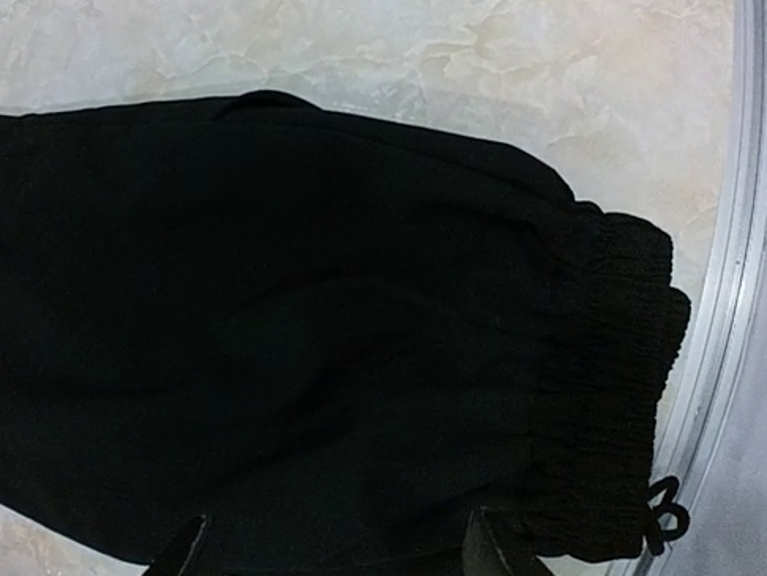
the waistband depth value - 6.9 in
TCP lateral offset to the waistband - Right: 4.0 in
